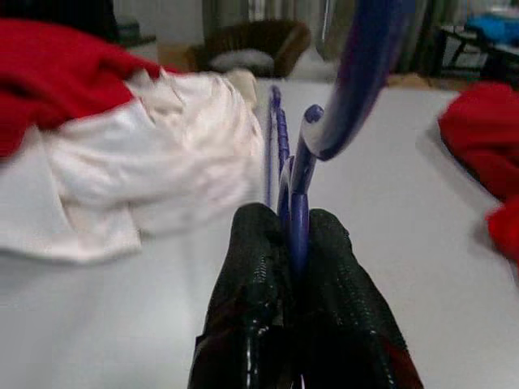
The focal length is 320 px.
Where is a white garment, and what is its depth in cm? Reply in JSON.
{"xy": [154, 165], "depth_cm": 25.8}
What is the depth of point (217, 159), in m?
0.305
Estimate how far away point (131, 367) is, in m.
0.167
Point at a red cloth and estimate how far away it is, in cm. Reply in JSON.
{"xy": [62, 74], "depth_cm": 28.9}
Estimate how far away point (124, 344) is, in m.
0.177
